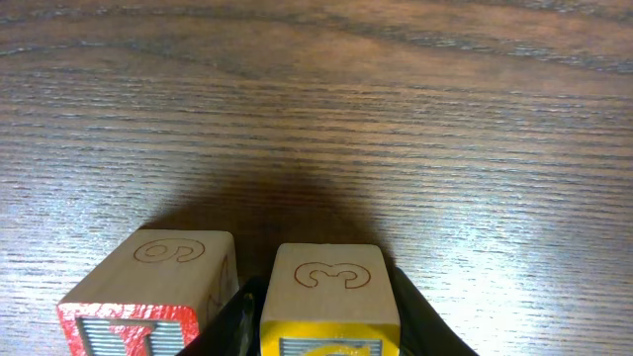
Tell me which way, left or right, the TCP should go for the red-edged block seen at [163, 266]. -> Left.
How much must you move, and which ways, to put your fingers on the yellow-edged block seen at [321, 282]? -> The move is 0.1 inches to the right, 0.6 inches up and 0.4 inches back.
